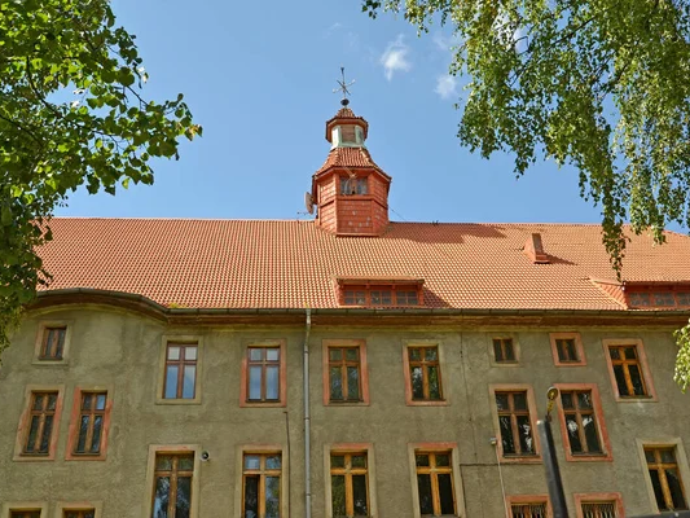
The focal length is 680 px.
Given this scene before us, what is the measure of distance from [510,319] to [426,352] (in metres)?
2.43

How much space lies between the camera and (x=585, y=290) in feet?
65.8

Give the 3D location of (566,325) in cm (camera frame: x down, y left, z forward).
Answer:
(179, -595, 1838)

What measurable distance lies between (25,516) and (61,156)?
379 inches

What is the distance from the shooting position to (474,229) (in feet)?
84.1

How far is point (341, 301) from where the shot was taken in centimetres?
1845

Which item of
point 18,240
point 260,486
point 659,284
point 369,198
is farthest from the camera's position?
point 369,198

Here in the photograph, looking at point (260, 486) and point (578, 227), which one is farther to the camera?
point (578, 227)

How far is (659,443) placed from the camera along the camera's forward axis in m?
16.9

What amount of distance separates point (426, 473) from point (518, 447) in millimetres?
2410

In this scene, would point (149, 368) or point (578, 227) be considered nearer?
point (149, 368)

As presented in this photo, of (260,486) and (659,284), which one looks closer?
(260,486)

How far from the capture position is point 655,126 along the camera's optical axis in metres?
11.9

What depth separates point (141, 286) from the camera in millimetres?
18910

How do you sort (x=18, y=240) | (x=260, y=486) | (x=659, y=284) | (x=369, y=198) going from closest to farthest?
(x=18, y=240), (x=260, y=486), (x=659, y=284), (x=369, y=198)

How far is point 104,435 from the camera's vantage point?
1593 cm

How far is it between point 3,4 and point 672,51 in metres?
9.41

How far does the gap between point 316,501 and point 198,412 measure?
11.6ft

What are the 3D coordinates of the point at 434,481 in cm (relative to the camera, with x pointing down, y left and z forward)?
(525, -211, 1612)

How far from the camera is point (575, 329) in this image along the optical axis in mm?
18363

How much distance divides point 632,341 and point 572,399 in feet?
8.13

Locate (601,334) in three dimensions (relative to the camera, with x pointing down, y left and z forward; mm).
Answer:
(2041, -6905, 18417)

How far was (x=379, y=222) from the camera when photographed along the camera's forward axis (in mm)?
25171
